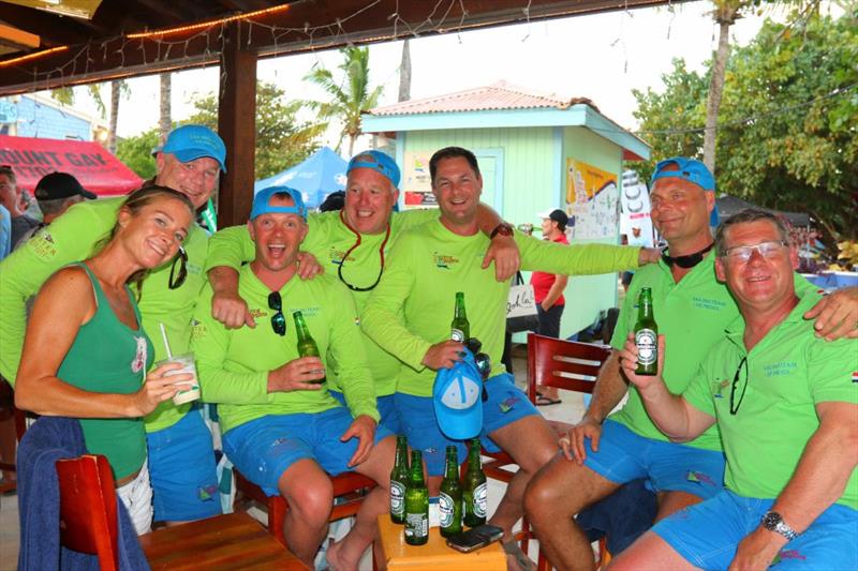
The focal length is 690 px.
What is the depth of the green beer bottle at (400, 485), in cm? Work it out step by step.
Opposite edges: (402, 435), (396, 523)
Real size ≈ 35.5 cm
Size in the image = sqrt((402 - 396)^2 + (523 - 435)^2) = 88 px
Distance = focal length * real size / size in the image = 690 * 35.5 / 88 = 278.4 cm
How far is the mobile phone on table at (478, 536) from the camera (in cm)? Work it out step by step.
Opposite edges: (449, 547), (502, 529)
Real size ≈ 19.9 cm
Size in the image = sqrt((502 - 449)^2 + (547 - 529)^2) = 56 px
Distance = focal length * real size / size in the image = 690 * 19.9 / 56 = 245.2 cm
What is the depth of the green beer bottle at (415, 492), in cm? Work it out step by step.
Opposite edges: (416, 450), (416, 545)
Real size ≈ 36.2 cm
Size in the image = 545 - 450 = 95 px
Distance = focal length * real size / size in the image = 690 * 36.2 / 95 = 262.9 cm
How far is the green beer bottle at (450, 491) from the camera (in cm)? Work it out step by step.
Opposite edges: (450, 445), (449, 538)
Real size ≈ 35.5 cm
Size in the image = sqrt((450 - 449)^2 + (538 - 445)^2) = 93 px
Distance = focal length * real size / size in the image = 690 * 35.5 / 93 = 263.4 cm
